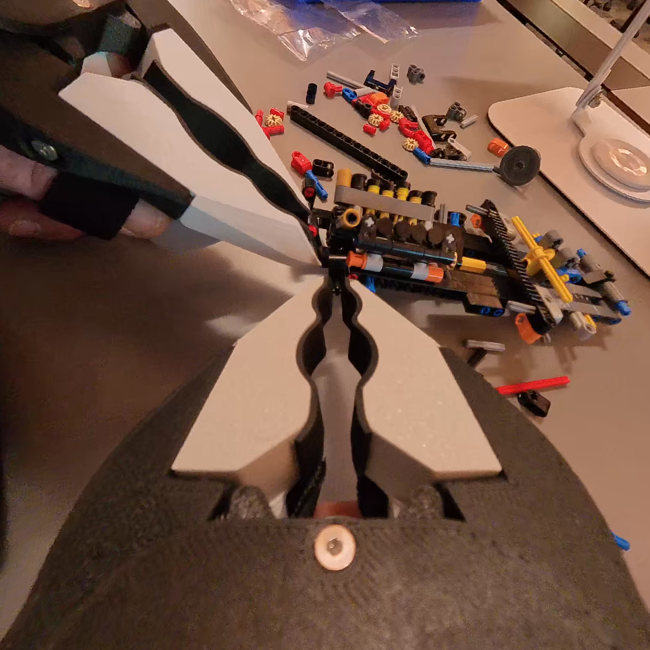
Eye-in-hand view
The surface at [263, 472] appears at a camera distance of 67 mm.
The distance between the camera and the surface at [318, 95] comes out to 276 mm.
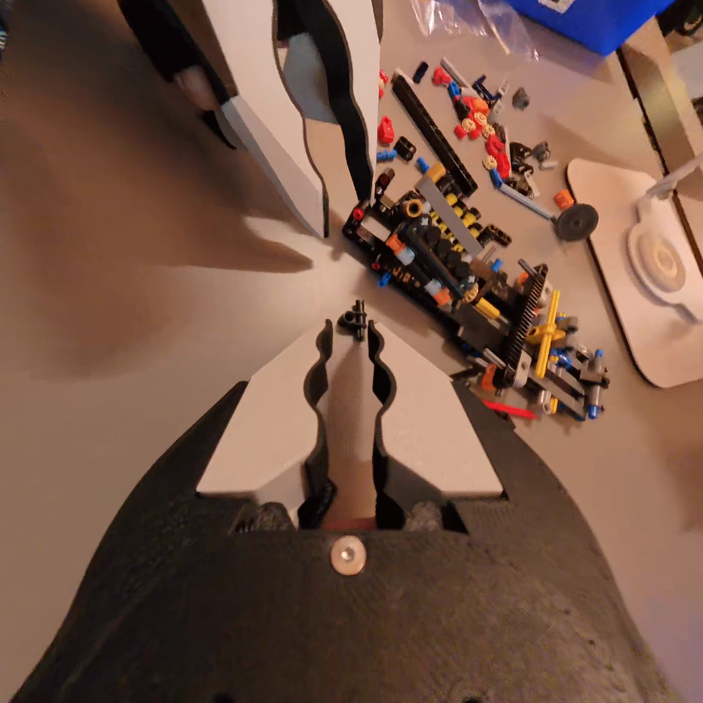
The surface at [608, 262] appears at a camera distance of 263 mm.
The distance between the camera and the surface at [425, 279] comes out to 162 mm.
